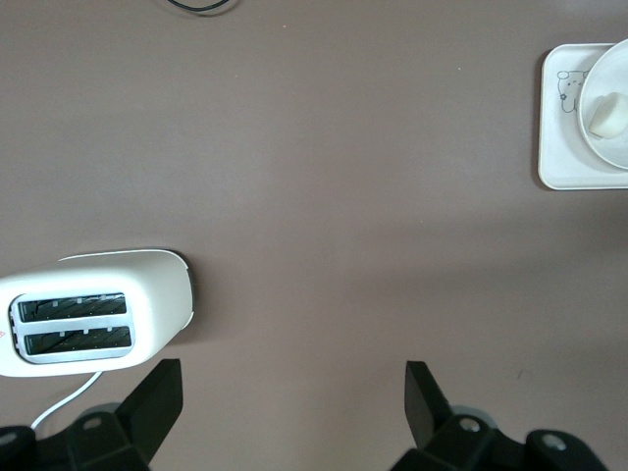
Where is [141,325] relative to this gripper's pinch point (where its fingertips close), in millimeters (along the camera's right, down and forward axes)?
(-199, 40, 288)

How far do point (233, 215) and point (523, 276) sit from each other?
485 mm

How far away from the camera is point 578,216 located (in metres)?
0.616

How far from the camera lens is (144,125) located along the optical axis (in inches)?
23.00

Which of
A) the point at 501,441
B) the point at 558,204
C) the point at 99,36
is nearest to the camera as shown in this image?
the point at 501,441

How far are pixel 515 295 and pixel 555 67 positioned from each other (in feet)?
1.199

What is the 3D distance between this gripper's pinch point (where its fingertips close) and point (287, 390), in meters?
0.511

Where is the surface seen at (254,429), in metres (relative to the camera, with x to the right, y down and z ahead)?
(-0.106, 0.322, 0.643)

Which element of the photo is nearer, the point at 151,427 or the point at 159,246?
the point at 151,427

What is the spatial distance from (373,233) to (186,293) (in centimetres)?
30.4

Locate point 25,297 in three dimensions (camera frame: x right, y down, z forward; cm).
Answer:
(-35.5, 7.1, 45.8)

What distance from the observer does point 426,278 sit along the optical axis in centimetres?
62.1

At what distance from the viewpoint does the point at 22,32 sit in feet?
1.854

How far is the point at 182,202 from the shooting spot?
0.599m

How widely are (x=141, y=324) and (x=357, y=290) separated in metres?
0.324

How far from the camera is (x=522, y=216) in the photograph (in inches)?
24.18

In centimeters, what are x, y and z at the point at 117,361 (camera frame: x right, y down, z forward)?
(-24.6, 15.0, 46.5)

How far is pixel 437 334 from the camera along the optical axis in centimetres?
63.2

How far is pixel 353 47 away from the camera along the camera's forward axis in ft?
1.901

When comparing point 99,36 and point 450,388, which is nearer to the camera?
point 99,36

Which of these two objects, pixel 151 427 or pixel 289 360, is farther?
pixel 289 360

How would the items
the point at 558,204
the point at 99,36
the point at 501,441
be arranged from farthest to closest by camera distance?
1. the point at 558,204
2. the point at 99,36
3. the point at 501,441

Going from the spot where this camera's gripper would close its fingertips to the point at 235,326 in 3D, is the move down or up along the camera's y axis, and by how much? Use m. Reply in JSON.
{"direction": "down", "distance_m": 0.080}

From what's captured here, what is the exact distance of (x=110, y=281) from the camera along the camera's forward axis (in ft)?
1.464

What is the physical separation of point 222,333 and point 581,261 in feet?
1.985

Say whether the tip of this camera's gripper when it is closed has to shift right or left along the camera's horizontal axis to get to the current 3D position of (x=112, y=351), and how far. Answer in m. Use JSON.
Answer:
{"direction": "left", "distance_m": 0.246}

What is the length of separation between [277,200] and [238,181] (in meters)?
0.067
